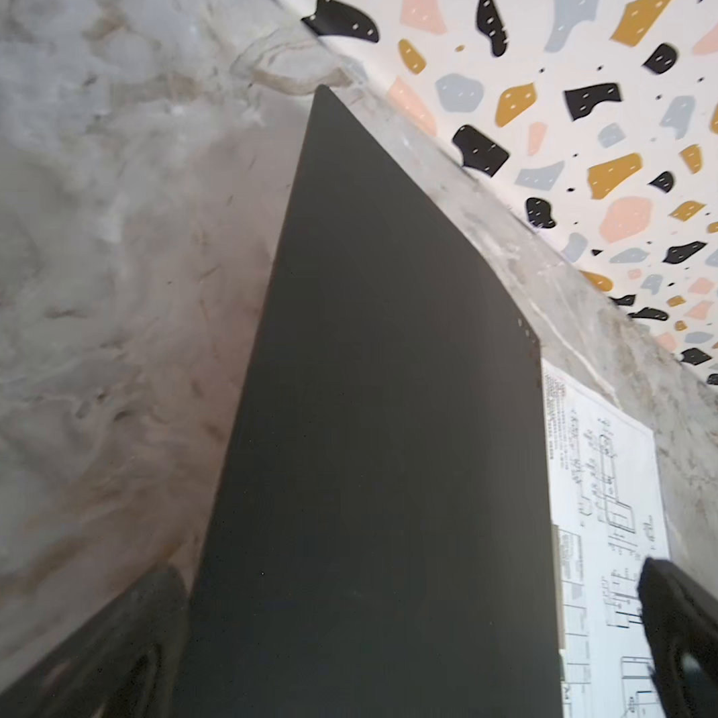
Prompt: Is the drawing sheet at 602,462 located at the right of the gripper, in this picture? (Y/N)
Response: Y

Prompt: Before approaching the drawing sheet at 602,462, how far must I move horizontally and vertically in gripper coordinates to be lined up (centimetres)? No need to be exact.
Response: right by 17 centimeters, down by 19 centimeters

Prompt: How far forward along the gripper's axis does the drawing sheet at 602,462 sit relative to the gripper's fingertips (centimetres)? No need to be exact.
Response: 25 centimeters

